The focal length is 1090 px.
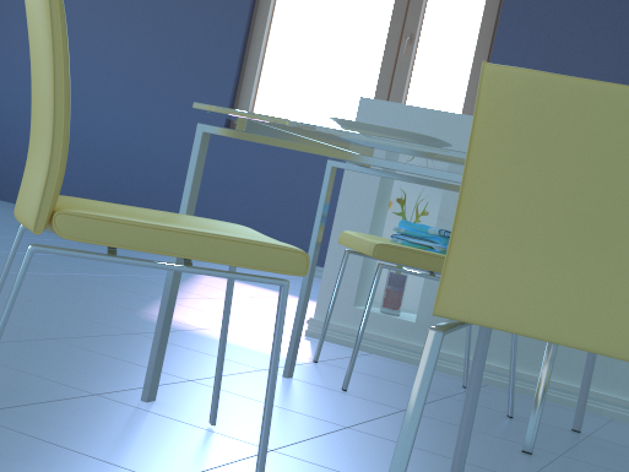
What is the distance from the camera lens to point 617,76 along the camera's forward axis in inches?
211

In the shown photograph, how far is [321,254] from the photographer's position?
5.96 m

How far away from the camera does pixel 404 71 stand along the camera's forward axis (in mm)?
5862

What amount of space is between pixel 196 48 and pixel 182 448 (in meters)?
4.75

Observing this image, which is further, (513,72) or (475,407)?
(475,407)

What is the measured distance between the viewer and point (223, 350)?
203 cm

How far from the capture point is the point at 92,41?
21.8ft

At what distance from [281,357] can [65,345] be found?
67 cm

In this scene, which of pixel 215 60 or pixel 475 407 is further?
pixel 215 60

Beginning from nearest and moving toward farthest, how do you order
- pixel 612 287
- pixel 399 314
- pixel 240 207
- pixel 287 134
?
pixel 612 287, pixel 287 134, pixel 399 314, pixel 240 207

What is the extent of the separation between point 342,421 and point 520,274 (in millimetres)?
919

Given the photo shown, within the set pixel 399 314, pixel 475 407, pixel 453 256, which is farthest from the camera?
pixel 399 314

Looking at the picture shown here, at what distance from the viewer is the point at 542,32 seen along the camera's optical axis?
18.1 feet

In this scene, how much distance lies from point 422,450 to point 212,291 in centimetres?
219

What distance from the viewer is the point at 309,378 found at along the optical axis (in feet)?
9.13

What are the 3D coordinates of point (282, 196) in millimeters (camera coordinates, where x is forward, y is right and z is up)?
(6080, -176, 219)

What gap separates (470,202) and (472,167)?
51mm

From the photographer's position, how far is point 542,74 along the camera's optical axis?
1463mm

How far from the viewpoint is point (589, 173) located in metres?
1.46

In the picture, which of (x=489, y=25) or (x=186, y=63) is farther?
(x=186, y=63)

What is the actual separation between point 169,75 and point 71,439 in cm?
484

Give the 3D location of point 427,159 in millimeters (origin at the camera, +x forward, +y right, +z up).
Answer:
(2163, 226, 152)

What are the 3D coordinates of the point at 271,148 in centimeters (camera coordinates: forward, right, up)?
(612, -24, 49)
